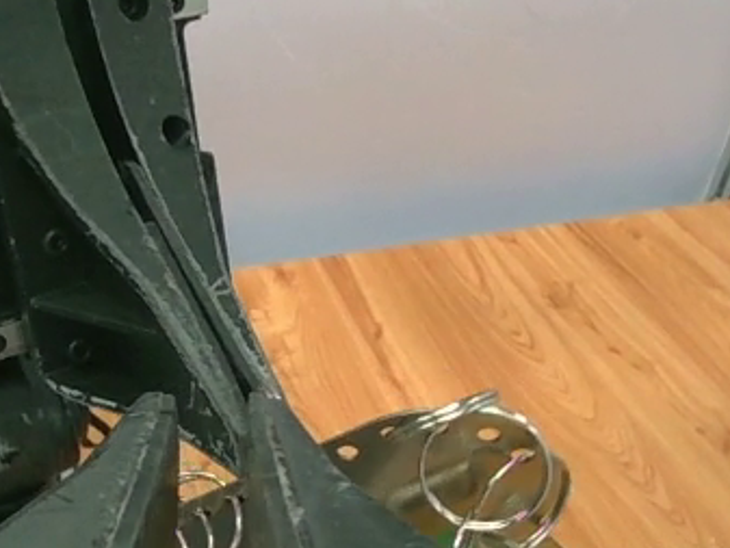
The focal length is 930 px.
pixel (313,349) depth: 29.4 inches.
pixel (122,35) vs pixel (343,105) farther: Pixel (343,105).
lens-to-pixel (588,42) distance: 34.8 inches.
pixel (150,70) distance to camera: 8.5 inches.
pixel (687,144) camera distance: 39.4 inches.
pixel (282,466) depth estimate: 4.2 inches.
pixel (588,42) ↔ pixel (687,144) distance: 7.3 inches.
